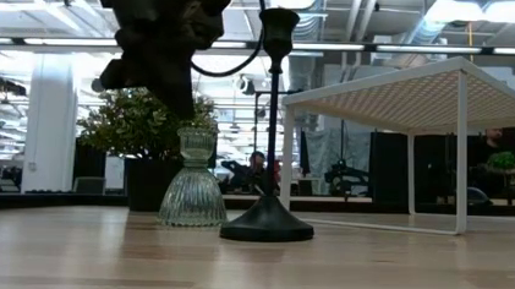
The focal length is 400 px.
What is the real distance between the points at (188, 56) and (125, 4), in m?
0.074
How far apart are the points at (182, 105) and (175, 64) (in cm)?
4.1
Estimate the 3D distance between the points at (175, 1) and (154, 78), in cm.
7.8
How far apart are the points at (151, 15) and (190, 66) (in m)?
0.057
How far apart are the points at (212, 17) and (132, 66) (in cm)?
9.9
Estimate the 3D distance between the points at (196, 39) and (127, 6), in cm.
6.8
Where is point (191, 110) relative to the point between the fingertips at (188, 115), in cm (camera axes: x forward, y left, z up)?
-0.2, -0.3, 0.5
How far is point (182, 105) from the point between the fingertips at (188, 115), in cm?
1.3
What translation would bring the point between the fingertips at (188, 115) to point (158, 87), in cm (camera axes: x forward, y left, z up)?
-0.6, 2.8, 2.7
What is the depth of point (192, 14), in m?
0.411
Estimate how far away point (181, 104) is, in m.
0.384
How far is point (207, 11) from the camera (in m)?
0.375
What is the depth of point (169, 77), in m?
0.376
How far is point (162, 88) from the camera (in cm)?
38.9
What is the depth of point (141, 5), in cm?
37.4
